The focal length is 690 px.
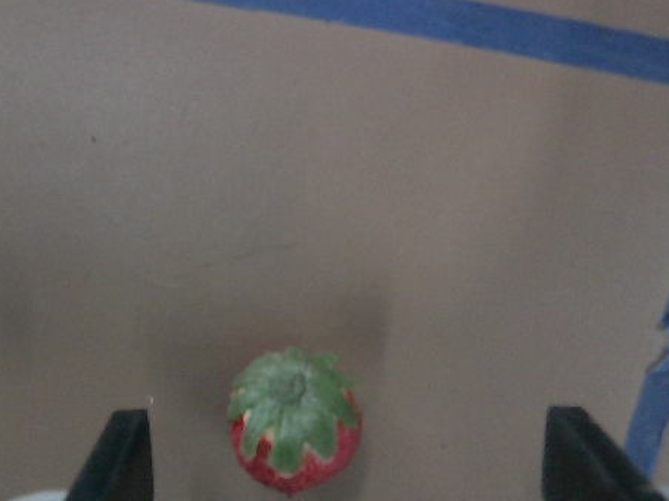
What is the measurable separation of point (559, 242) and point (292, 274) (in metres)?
0.065

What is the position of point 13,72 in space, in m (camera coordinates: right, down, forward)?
(-0.074, -0.041, 0.157)

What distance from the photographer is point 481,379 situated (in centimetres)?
17.7

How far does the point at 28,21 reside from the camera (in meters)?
0.155

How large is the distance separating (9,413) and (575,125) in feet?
0.518

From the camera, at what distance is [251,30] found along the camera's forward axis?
0.158m

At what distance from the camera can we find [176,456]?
0.178 m

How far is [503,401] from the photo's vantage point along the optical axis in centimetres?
17.9

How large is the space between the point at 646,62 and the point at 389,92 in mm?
59

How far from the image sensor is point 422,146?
0.165 meters

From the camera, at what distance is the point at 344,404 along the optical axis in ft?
0.534

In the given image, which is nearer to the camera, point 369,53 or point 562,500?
point 562,500

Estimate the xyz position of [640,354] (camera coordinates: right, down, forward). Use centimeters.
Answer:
(7.7, 2.6, 17.8)

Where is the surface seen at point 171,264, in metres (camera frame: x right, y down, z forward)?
(-0.040, 0.003, 0.168)

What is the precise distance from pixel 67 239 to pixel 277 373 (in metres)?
0.061

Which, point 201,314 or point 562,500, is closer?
point 562,500

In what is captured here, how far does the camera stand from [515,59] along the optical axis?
0.162 metres

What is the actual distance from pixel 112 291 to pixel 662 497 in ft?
0.409

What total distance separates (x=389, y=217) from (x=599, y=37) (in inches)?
2.46

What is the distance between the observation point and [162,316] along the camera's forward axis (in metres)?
0.170
